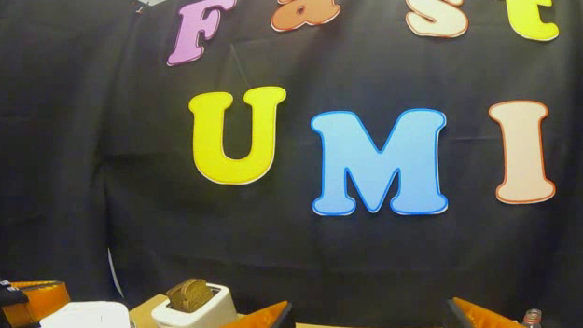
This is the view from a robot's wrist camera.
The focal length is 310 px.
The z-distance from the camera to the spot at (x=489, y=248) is 0.583 meters.
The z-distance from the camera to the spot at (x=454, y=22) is 0.679 meters.
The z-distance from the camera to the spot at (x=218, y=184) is 0.826 meters.
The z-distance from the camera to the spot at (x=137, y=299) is 0.845 meters.
